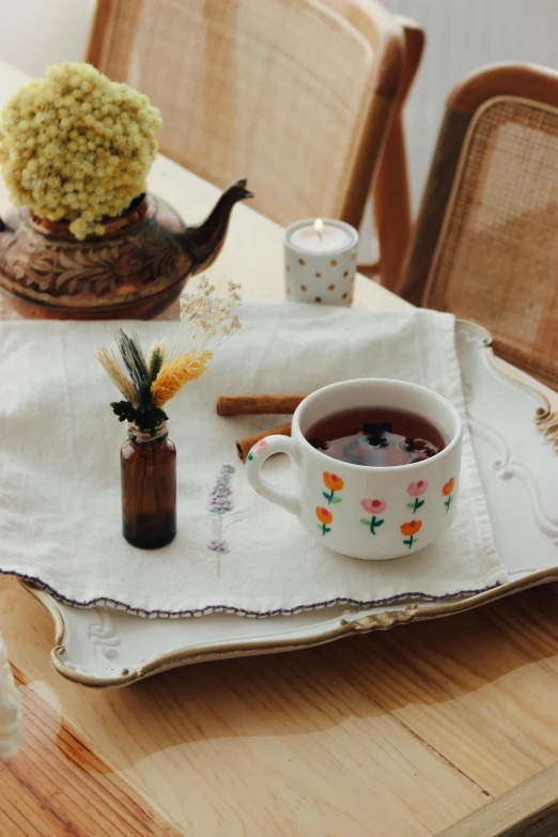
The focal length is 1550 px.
**Question:** Looking at the picture, what's the actual width of the amber glass bottle at x=149, y=487 in centimetres? No need to be exact.
**Answer:** about 3 cm

**Question:** What is the real-world size of the dried flower arrangement in bottle at x=150, y=412 at its longest in centimetres? No need to be exact.
**Answer:** about 16 cm

**Question:** For a two-finger grasp, how wide is the white teacup with flower pattern at x=366, y=490 in centimetres? No need to be exact.
**Answer:** about 12 cm

**Question:** How wide is the polka dot candle jar at x=320, y=261, so I know how far to open the claw in centimetres? No need to be exact.
**Answer:** about 5 cm

**Question:** I need the actual distance from the amber glass bottle at x=149, y=487 to the polka dot candle jar at x=320, y=261, not the on-screen one. (in centimetres) No need to be exact.
**Answer:** about 27 cm

**Question:** how long is the amber glass bottle at x=149, y=487 actually, not in the image
(in centimetres) No need to be exact.
**Answer:** about 7 cm

**Question:** How about the cinnamon stick at x=258, y=404, does it exceed 2.9 cm across?
**Answer:** no

